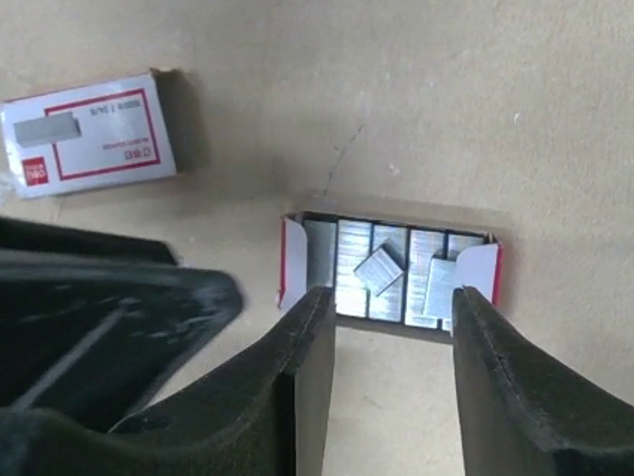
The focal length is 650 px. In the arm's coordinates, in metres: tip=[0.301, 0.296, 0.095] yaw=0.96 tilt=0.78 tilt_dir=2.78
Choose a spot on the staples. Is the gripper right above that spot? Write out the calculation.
Staples: pixel (379, 271)
Where the gripper would land: (446, 246)
Offset right in the picture ~ -0.023 m
Offset up in the picture ~ -0.009 m
Picture right, in the arm's axes = (cos(yaw), sin(yaw)) = (cos(0.96), sin(0.96)) = (0.574, 0.819)
Picture up, in the arm's axes = (-sin(yaw), cos(yaw)) = (-0.819, 0.574)
Move = offset right * picture right + offset up * picture up = -0.023 * (0.574, 0.819) + (-0.009) * (-0.819, 0.574) = (-0.006, -0.024) m
New position = tip + move = (0.301, 0.296) + (-0.006, -0.024) = (0.295, 0.272) m
Distance to move = sqrt((-0.006)**2 + (-0.024)**2) = 0.025 m
Lined up (within 0.02 m)? 0.025 >= 0.02, so no
